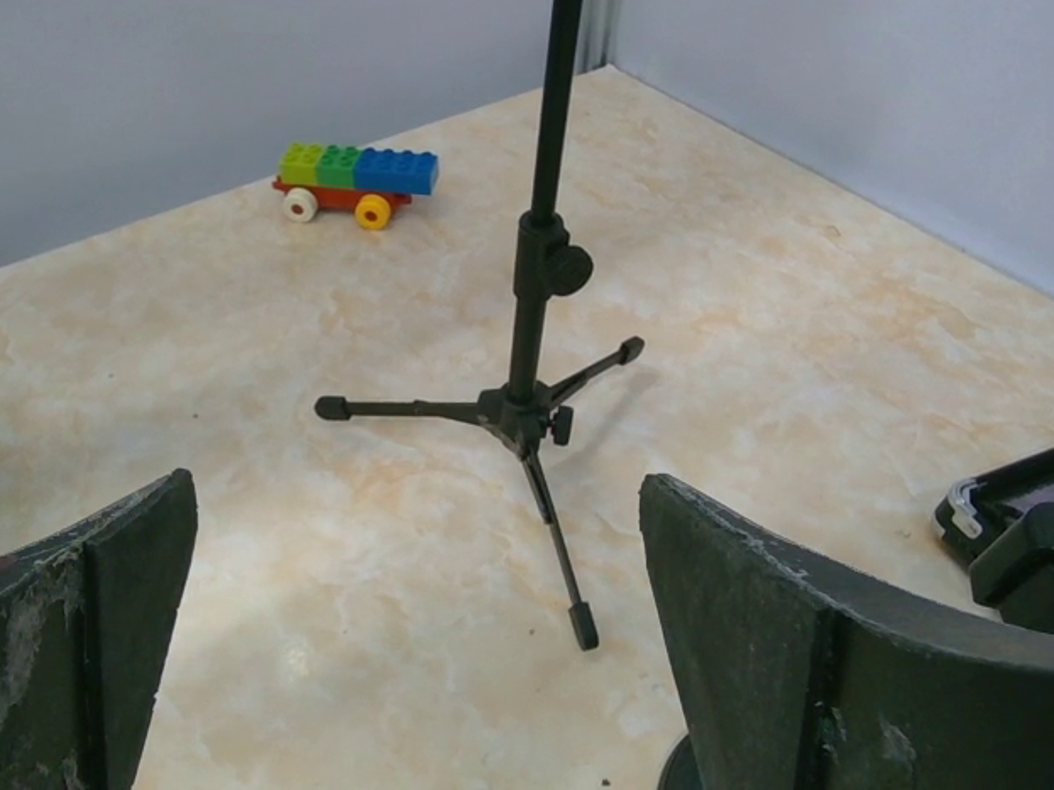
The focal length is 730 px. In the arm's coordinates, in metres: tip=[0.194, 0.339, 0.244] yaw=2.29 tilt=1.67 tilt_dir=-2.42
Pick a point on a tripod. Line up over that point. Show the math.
Tripod: at (518, 410)
Spot straight below the gripper: below the picture
Gap right in the picture ~ 0.044 m
Gap up in the picture ~ 0.178 m
Picture right, in the arm's axes = (cos(yaw), sin(yaw)) = (cos(2.29), sin(2.29)) = (-0.659, 0.752)
Picture up, in the arm's axes = (-sin(yaw), cos(yaw)) = (-0.752, -0.659)
Move = gap right * picture right + gap up * picture up = 0.044 * (-0.659, 0.752) + 0.178 * (-0.752, -0.659) = (-0.163, -0.084) m
Target = tip + move = (0.194, 0.339) + (-0.163, -0.084) = (0.031, 0.255) m
Distance to move = sqrt((-0.163)**2 + (-0.084)**2) = 0.183 m
Lined up before the move (within 0.02 m)? 0.183 >= 0.02, so no
